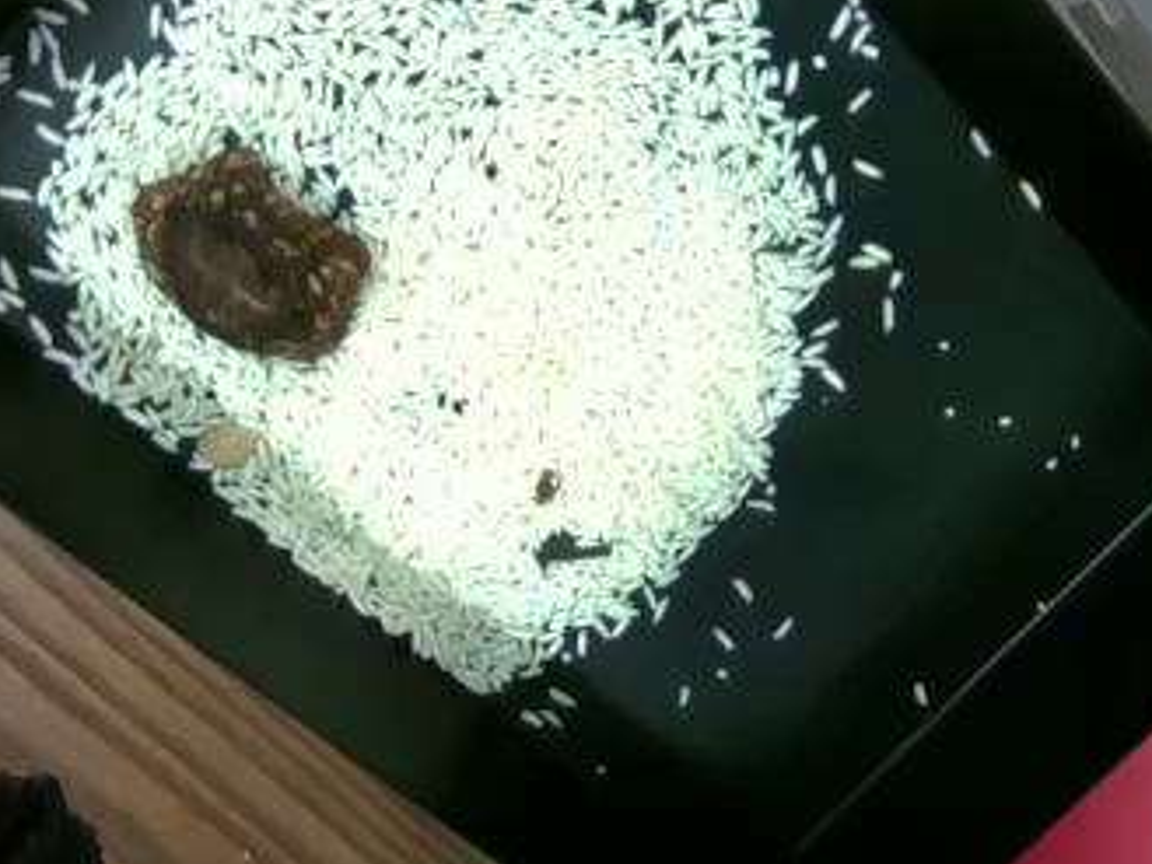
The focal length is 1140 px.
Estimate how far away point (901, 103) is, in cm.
23.5
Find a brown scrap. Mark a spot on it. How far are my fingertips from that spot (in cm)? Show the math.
Where the fingertips would meet: pixel (629, 837), depth ≈ 9.5 cm
Brown scrap: pixel (260, 271), depth ≈ 20.6 cm
Forward = object depth − fingertip depth = 20.6 − 9.5 = 11.1 cm
Right of the fingertips ≈ -6.8 cm
Down from the fingertips ≈ -6.3 cm
Distance = √(forward² + right² + down²) = √(11.1² + (-6.8)² + (-6.3)²) = 14.5 cm
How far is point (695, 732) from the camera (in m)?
0.27
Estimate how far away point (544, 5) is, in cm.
22.0
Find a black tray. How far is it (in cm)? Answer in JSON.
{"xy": [814, 809], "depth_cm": 28.2}
